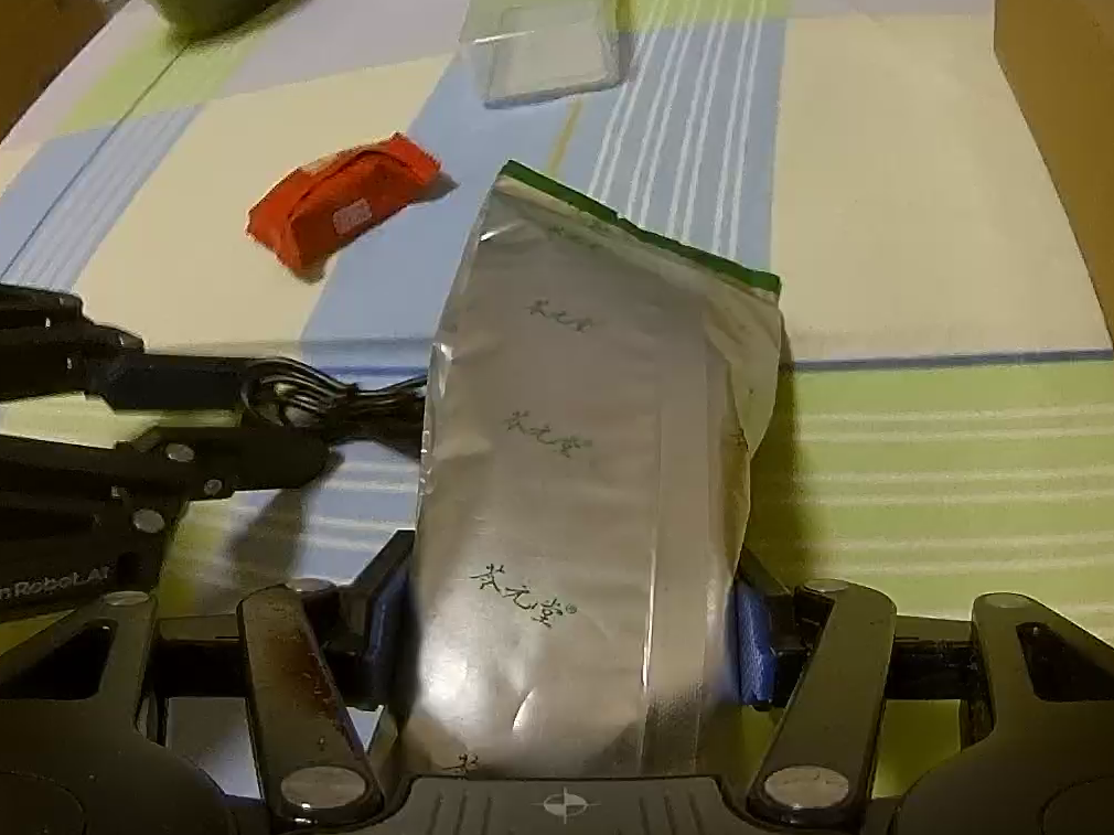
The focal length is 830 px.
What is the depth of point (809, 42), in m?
0.294
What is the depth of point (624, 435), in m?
0.125
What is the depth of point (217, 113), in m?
0.381
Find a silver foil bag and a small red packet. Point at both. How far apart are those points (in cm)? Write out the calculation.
Silver foil bag: pixel (606, 362), depth ~ 13.5 cm
Small red packet: pixel (342, 193), depth ~ 27.4 cm
Offset in the image plane ~ 10.0 cm
Depth offset = 27.4 - 13.5 = 13.9 cm
Distance = sqrt(offset in the image plane**2 + depth offset**2) = sqrt(10.0**2 + 13.9**2) = 17.1 cm
